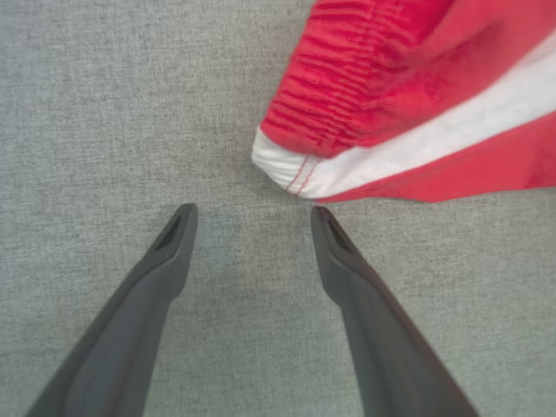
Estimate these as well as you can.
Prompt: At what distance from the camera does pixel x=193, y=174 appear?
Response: Depth: 0.109 metres.

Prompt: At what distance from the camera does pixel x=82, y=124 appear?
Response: Depth: 0.101 metres.

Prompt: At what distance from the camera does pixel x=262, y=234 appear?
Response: Depth: 0.115 metres.

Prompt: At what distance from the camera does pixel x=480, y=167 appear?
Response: Depth: 0.124 metres.

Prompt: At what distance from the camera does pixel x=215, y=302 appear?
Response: Depth: 0.113 metres.

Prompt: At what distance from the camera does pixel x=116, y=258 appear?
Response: Depth: 0.104 metres.

